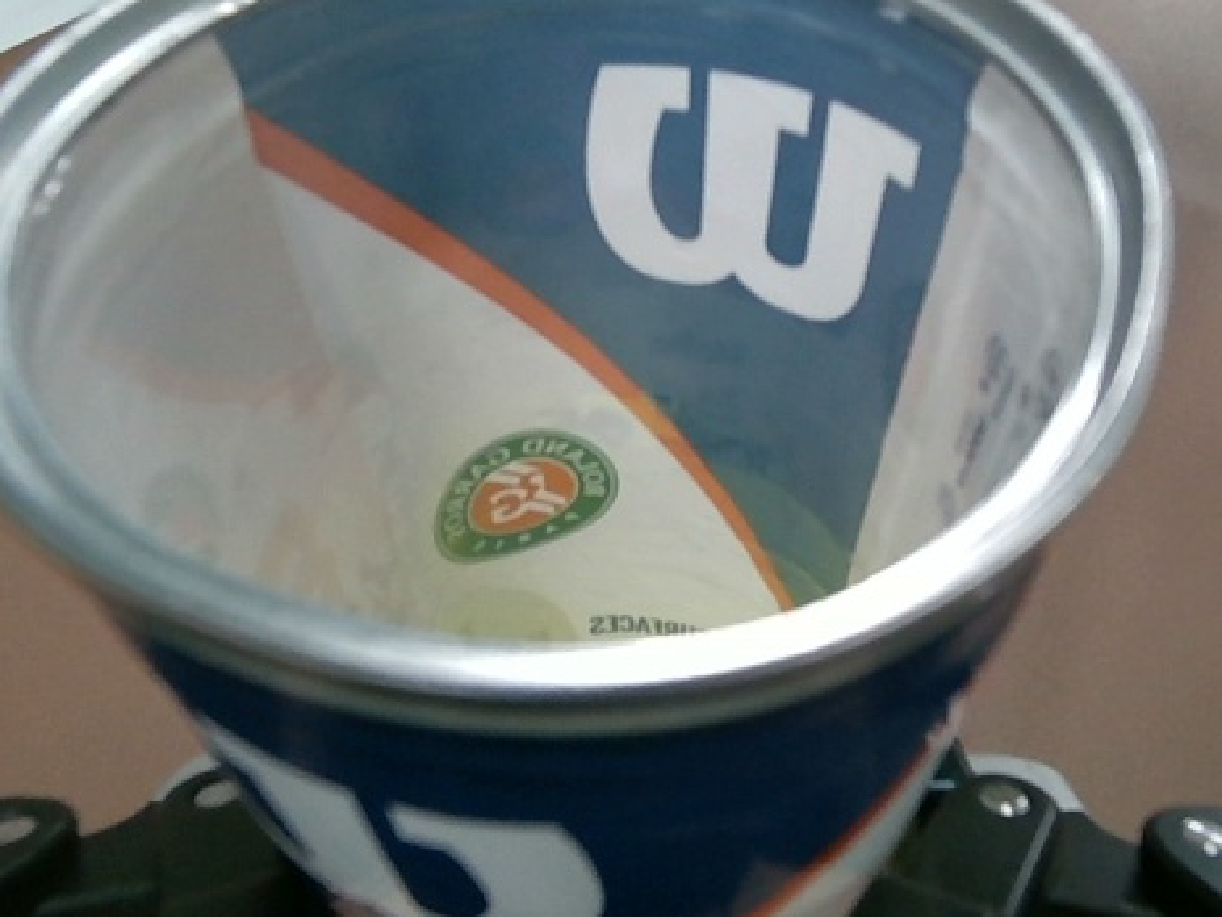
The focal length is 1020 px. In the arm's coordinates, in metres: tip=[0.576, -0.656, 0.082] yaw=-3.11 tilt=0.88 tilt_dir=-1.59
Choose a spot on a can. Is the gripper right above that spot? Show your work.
Can: at (553, 327)
Going straight down, the gripper lands at: (636, 892)
Gap right in the image ≈ -0.012 m
Gap up in the image ≈ 0.026 m
Image right, in the arm's axes = (cos(yaw), sin(yaw)) = (cos(-3.11), sin(-3.11)) = (-1.000, -0.032)
Image up, in the arm's axes = (-sin(yaw), cos(yaw)) = (0.032, -1.000)
Move = gap right · image right + gap up · image up = -0.012 · (-1.000, -0.032) + 0.026 · (0.032, -1.000) = (0.013, -0.026) m
New position = tip + move = (0.576, -0.656) + (0.013, -0.026) = (0.589, -0.682) m
Length of the move = √(0.013² + (-0.026)²) = 0.029 m
Lined up (within 0.02 m)? 0.029 ≥ 0.02, so no
